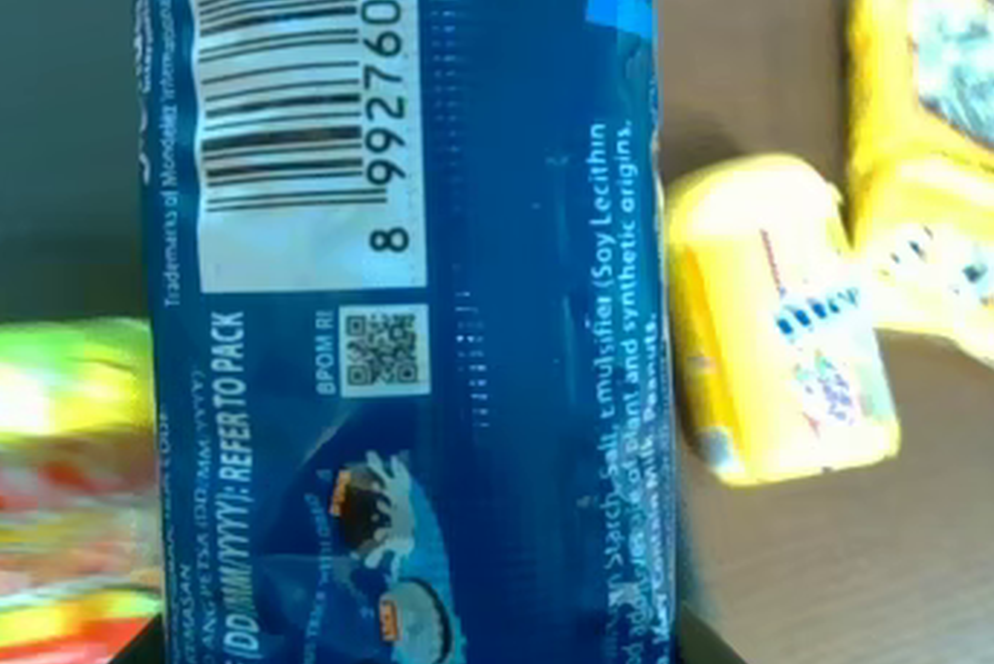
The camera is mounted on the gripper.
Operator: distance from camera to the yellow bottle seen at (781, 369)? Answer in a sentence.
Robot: Its depth is about 25.9cm.
